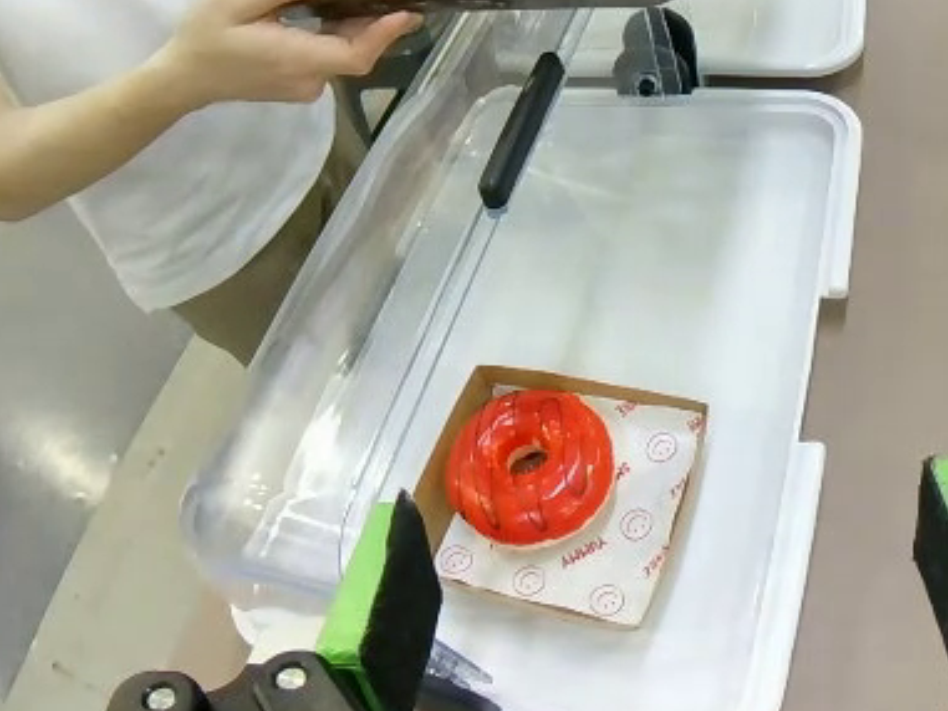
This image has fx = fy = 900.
Find the true width of the red-glazed donut at (531,476). Answer: 3.5 inches
Next: the black handle at (508,157) or the red-glazed donut at (531,476), which is closer to the camera? Answer: the black handle
